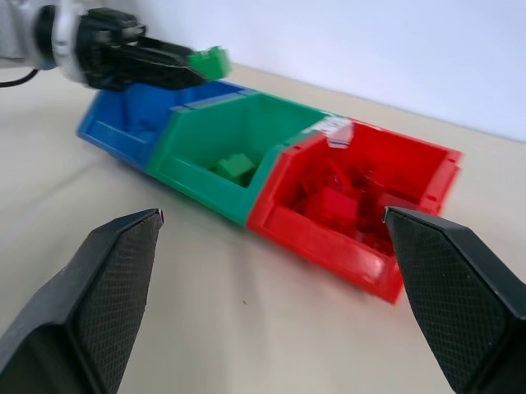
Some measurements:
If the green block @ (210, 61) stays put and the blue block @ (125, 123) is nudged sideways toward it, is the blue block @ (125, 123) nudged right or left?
right
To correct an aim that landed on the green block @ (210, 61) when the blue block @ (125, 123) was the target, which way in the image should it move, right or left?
left
